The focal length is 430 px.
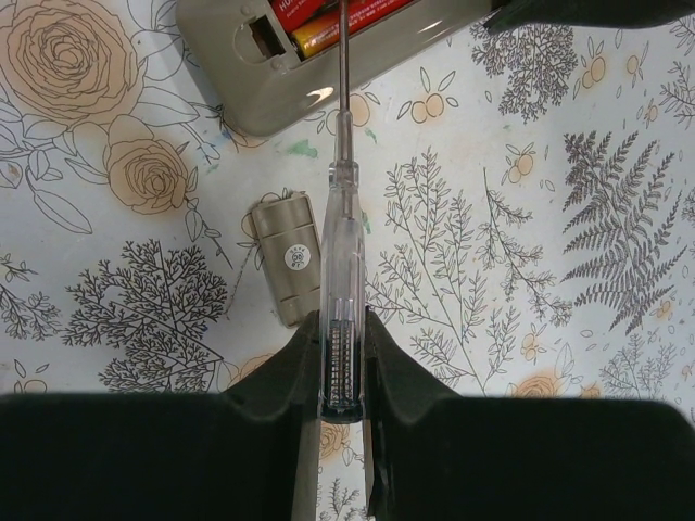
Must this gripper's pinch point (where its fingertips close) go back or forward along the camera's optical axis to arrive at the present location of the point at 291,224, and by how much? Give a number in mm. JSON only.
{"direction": "forward", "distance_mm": 24}

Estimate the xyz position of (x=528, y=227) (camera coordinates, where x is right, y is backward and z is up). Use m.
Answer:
(0.095, -0.224, 0.020)

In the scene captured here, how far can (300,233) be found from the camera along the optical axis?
176 mm

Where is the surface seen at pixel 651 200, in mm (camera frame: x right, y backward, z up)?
(183, -255, 39)

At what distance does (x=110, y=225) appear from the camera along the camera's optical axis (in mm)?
150

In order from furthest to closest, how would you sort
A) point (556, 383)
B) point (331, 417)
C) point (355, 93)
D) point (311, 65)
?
point (556, 383), point (355, 93), point (311, 65), point (331, 417)

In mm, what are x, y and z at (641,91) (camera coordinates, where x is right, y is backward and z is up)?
(157, -225, 93)

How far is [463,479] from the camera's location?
1.26 inches

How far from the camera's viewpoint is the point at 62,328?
154 millimetres

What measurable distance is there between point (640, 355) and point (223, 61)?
1.071ft

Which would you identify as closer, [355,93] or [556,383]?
[355,93]

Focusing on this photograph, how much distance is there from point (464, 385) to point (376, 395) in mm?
180

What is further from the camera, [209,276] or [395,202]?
[395,202]

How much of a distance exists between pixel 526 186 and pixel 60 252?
0.673 ft

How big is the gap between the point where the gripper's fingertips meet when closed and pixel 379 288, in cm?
5.5

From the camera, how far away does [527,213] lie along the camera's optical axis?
0.725 feet

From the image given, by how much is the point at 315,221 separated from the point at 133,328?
8.3 centimetres

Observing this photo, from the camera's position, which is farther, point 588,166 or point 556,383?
point 556,383

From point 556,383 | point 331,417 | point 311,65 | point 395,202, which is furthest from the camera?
point 556,383

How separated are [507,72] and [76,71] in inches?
6.70

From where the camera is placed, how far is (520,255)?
0.228 metres

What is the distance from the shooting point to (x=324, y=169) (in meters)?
0.173

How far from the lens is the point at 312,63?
5.25 inches

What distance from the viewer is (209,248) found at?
0.543ft

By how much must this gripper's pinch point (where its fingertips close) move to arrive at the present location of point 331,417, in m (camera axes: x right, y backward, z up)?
(-0.003, 0.047, -0.017)

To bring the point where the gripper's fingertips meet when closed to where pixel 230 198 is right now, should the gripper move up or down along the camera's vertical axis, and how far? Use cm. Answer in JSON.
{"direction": "up", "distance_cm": 4.5}

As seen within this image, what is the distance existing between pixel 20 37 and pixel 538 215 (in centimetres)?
22.5
